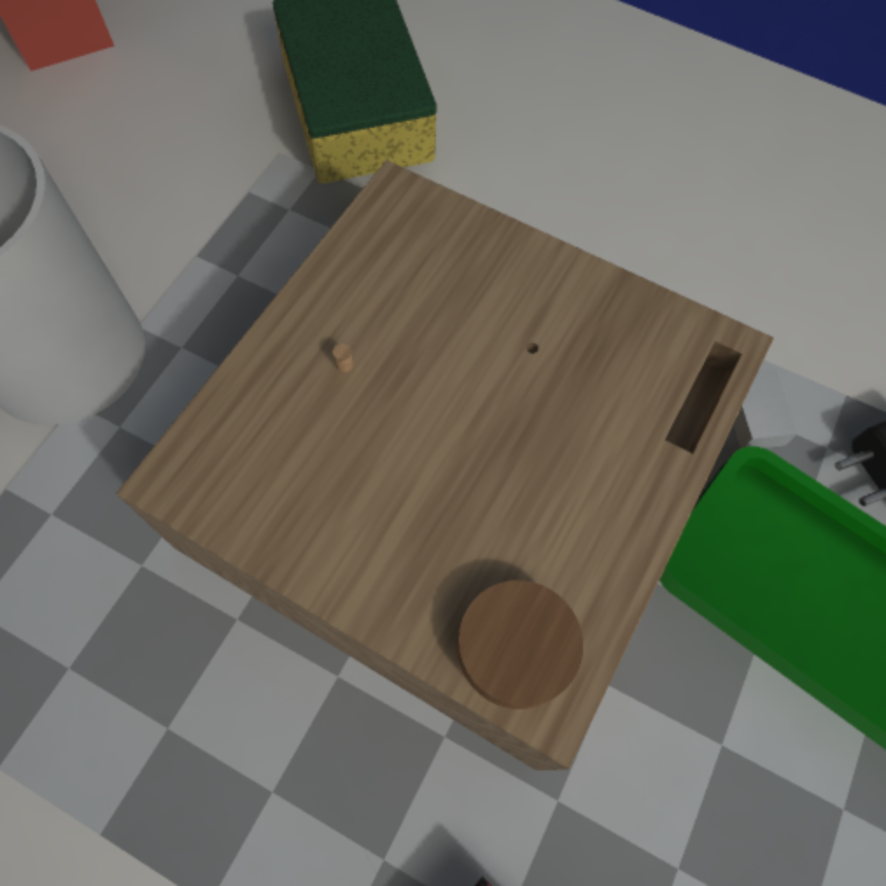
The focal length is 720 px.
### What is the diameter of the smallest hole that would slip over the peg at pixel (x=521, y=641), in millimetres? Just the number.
40

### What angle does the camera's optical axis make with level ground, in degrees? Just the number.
65

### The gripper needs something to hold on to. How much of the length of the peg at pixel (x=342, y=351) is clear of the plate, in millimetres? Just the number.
10

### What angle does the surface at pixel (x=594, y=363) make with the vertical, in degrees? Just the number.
90

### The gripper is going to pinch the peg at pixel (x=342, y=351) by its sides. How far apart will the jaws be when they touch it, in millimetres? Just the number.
7

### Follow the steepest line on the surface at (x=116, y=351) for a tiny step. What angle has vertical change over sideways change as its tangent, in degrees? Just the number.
90

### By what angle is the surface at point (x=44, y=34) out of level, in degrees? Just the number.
90

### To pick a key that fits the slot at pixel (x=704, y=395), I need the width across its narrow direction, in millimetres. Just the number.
12

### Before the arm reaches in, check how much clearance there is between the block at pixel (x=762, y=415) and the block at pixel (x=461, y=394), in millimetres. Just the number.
10

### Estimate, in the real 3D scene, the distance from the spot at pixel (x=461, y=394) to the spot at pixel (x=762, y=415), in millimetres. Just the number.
157

